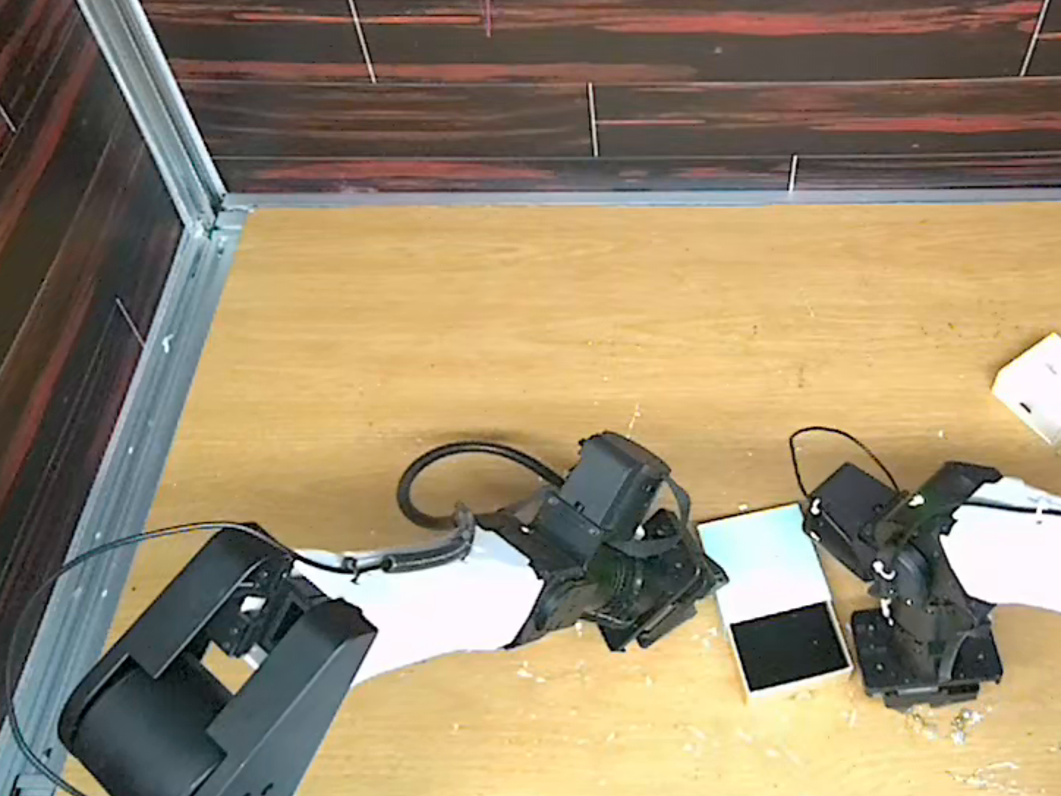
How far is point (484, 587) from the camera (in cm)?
60.9
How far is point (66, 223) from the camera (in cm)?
100.6
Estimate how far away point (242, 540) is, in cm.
50.5
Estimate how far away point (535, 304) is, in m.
1.15
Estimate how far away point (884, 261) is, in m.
1.17
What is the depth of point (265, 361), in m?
1.10
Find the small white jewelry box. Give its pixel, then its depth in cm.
(1058, 389), 102.6 cm
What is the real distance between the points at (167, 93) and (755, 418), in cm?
70.0
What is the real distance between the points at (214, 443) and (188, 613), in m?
0.58
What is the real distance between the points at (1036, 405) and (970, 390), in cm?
6.8
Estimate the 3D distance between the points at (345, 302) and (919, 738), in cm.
70.2
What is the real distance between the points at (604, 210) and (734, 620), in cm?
51.4
